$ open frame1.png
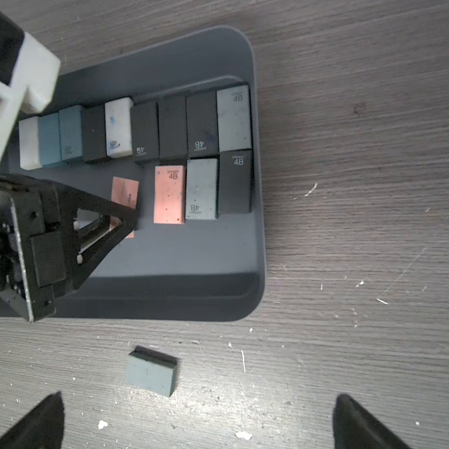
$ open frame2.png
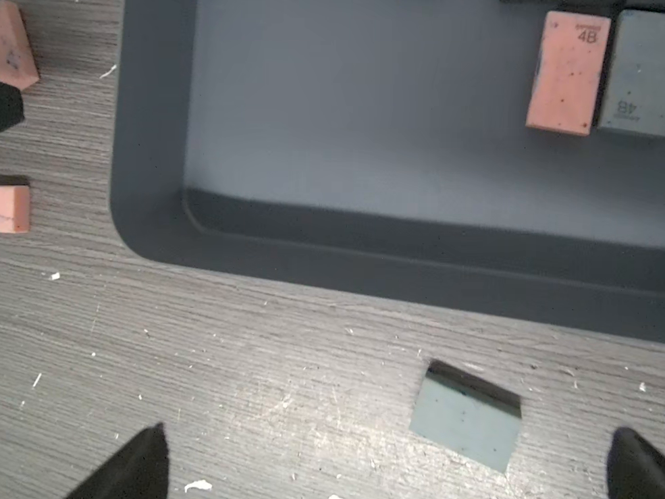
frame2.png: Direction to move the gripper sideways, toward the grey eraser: right.
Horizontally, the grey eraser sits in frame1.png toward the left.
